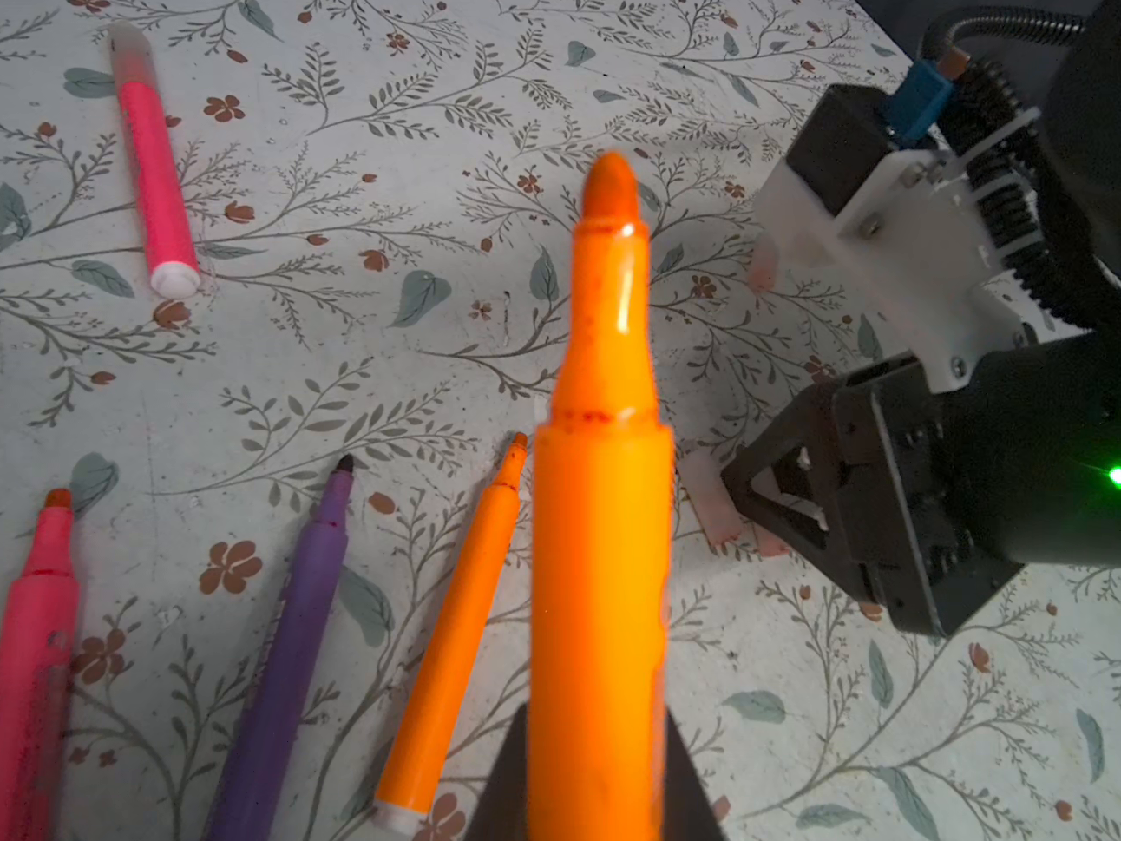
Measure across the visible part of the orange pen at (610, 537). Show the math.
Real span ≈ 1.4 cm
Endpoints: (533, 536), (669, 539)
Apparent span = √((669 − 533)² + (539 − 536)²) = 136 px
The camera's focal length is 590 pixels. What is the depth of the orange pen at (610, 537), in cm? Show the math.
Distance = focal length × real span ÷ apparent span = 590 × 1.4 ÷ 136 = 6.1 cm
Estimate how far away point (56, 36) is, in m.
0.256
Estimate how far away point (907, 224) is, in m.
0.177
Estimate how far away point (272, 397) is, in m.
0.212
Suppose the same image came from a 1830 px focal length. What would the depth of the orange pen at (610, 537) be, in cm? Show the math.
Distance = focal length × real span ÷ apparent span = 1830 × 1.4 ÷ 136 = 18.8 cm
